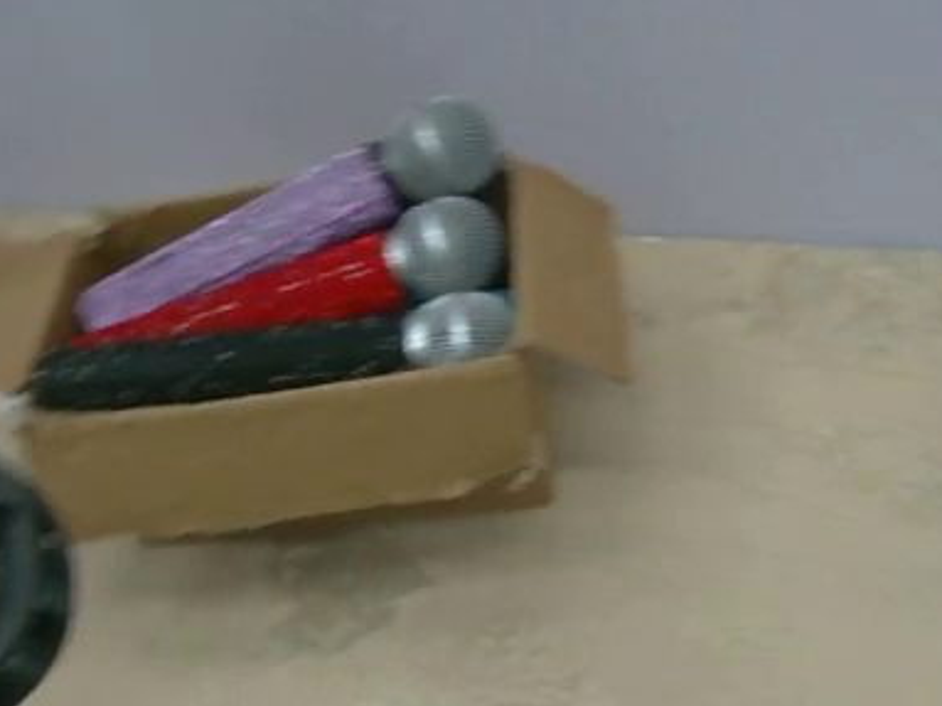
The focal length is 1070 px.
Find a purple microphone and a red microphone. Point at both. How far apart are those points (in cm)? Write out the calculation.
Purple microphone: pixel (429, 161), depth: about 51.2 cm
Red microphone: pixel (436, 254), depth: about 50.4 cm
Difference in the image plane: about 4.7 cm
Depth difference = 51.2 - 50.4 = 0.8 cm
Total distance = sqrt(difference in the image plane^2 + depth difference^2) = sqrt(4.7^2 + 0.8^2) = 4.8 cm
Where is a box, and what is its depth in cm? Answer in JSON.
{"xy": [421, 439], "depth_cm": 49.4}
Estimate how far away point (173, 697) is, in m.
0.563
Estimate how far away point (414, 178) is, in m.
0.518
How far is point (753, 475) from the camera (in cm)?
57.6
